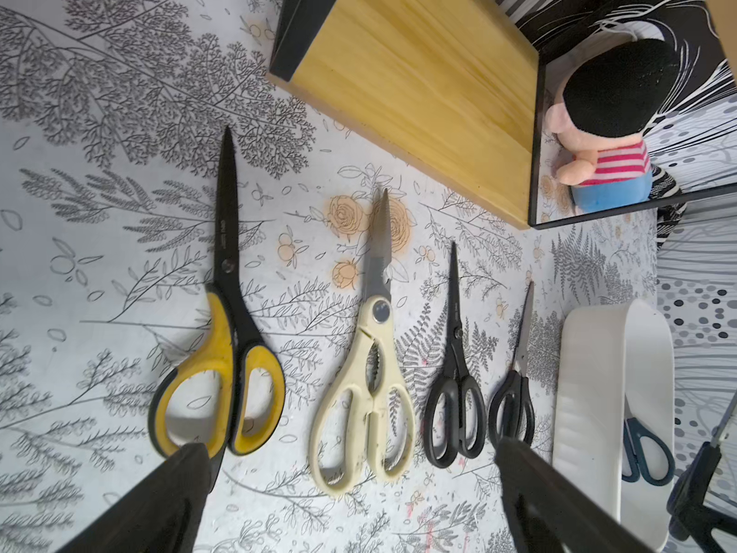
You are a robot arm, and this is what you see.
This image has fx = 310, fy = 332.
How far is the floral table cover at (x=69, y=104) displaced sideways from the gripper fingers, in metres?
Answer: left by 0.126
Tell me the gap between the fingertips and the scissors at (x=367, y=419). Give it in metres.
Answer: 0.133
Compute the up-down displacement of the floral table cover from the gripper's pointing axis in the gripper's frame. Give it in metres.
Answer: up by 0.090
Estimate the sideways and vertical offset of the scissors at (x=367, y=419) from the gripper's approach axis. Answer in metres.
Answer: right by 0.015, down by 0.095
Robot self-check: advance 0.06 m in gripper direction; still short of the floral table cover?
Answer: Yes.
